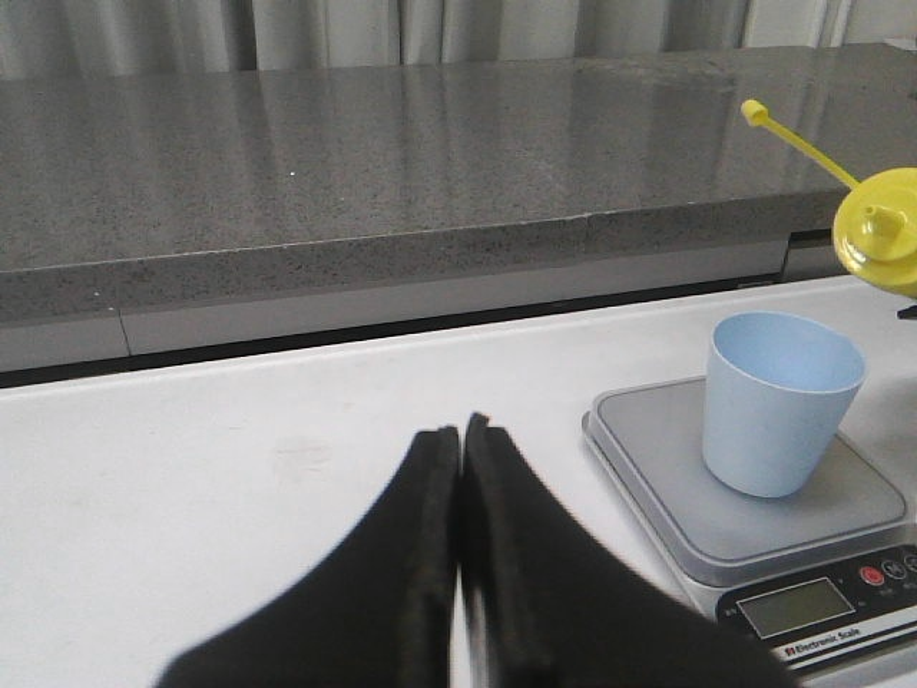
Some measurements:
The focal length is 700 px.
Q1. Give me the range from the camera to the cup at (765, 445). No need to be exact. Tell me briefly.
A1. Around 36 centimeters.

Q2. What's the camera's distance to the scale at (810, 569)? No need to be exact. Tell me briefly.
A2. Depth: 37 centimeters.

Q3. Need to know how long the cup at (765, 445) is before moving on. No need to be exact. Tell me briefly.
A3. My estimate is 10 centimeters.

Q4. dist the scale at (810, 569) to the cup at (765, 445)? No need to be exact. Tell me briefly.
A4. 7 centimeters or so.

